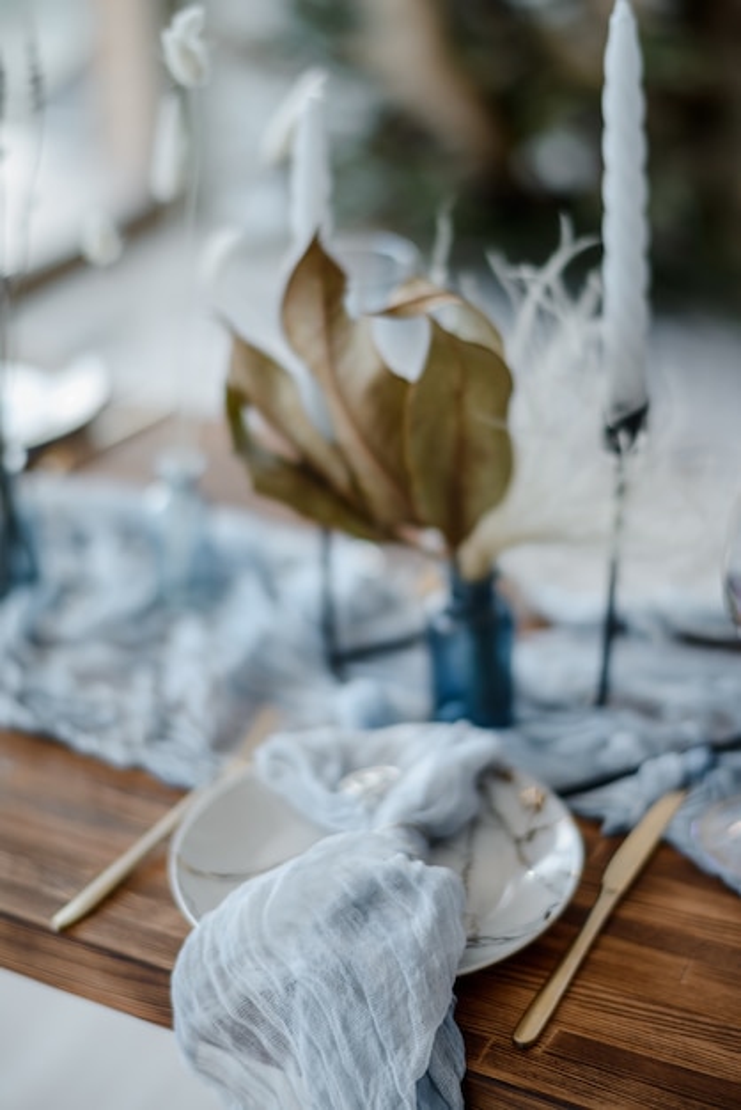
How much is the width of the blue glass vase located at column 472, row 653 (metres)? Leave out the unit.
0.050
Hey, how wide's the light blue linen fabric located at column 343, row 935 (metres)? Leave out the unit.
0.122
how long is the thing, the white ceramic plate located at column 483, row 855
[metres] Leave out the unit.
0.227
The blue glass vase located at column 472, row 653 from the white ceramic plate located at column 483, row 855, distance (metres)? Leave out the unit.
0.172
